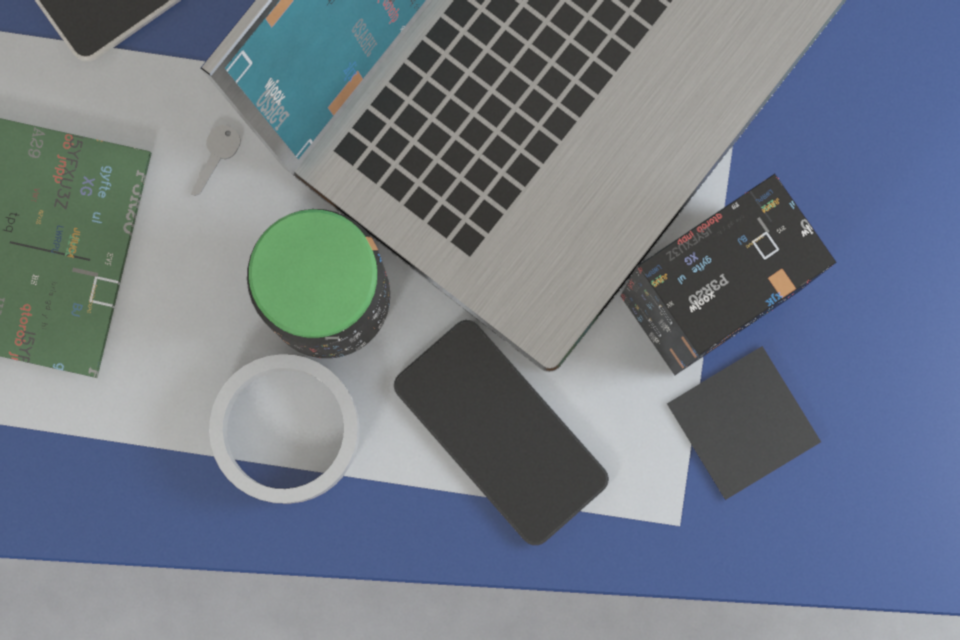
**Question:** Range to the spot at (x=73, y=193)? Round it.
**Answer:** 137cm

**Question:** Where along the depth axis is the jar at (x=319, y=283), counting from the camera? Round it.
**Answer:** 125cm

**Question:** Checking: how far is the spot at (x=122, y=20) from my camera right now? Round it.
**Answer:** 138cm

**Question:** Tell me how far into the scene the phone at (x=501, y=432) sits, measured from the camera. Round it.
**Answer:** 136cm

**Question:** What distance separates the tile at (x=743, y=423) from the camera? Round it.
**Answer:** 136cm

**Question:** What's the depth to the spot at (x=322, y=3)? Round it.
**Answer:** 125cm

